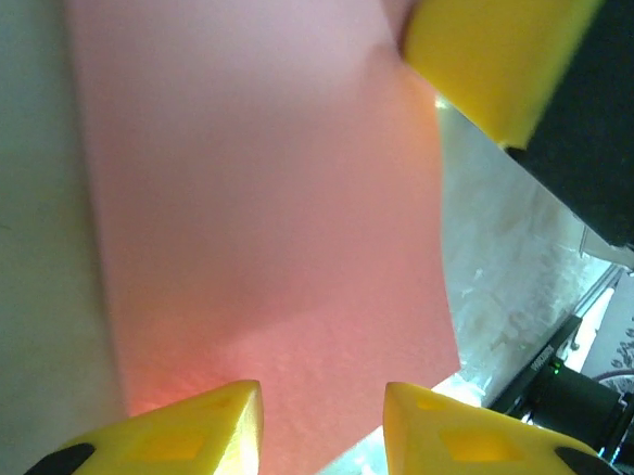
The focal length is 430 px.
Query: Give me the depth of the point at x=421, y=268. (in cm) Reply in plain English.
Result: Depth: 15.8 cm.
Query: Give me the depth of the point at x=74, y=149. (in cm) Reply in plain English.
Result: Depth: 6.4 cm.
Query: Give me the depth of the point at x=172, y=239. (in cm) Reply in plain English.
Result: Depth: 8.1 cm.
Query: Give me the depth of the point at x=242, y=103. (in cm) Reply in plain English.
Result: Depth: 8.1 cm.
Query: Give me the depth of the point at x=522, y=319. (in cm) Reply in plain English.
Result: Depth: 29.7 cm.
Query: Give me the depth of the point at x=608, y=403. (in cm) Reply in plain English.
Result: Depth: 34.4 cm.
